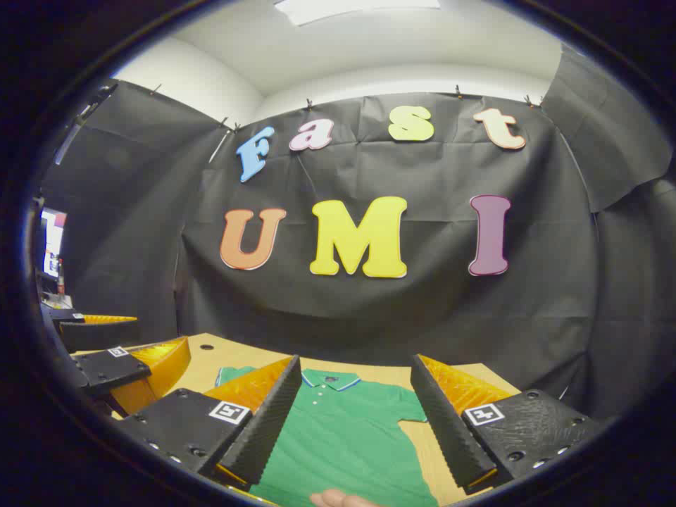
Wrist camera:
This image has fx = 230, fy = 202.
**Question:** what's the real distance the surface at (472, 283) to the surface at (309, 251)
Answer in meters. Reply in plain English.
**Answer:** Roughly 0.596 meters.

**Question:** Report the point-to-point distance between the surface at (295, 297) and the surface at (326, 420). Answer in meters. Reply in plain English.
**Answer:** Straight line: 0.533 meters.

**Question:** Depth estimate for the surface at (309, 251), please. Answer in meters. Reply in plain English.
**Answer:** Close to 0.851 meters.

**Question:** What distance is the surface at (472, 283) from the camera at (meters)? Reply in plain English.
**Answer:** Depth: 0.637 meters.

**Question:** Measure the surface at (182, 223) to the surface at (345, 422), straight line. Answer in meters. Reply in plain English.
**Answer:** About 1.233 meters, straight-line.

